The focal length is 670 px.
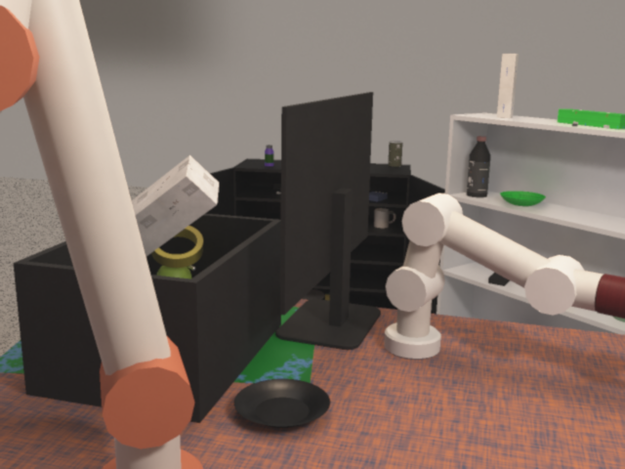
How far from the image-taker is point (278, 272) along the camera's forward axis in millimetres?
1329

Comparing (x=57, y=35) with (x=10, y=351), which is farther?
(x=10, y=351)

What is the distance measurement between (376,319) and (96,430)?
0.621 m

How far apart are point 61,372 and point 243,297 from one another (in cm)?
30.9

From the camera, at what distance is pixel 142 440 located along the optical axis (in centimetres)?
74.9

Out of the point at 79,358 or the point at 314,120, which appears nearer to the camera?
the point at 79,358

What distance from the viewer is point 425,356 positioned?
122.5 cm

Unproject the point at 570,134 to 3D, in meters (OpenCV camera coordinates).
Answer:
(0.774, -0.300, 2.017)

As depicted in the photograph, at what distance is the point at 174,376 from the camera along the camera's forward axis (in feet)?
2.434

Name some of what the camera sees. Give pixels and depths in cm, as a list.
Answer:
- box (174, 203): 112.0 cm
- monitor (323, 217): 124.9 cm
- plate (282, 403): 105.7 cm

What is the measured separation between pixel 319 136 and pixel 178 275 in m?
0.373

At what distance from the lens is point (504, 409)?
105.7 cm

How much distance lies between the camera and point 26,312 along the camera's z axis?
103.4 centimetres

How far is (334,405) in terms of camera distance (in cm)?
105.9

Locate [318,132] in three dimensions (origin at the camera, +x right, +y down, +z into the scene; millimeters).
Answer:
(11, -178, 1172)

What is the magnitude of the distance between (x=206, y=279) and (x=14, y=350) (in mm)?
490

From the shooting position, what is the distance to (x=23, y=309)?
103.4cm

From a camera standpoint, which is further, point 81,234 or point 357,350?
point 357,350
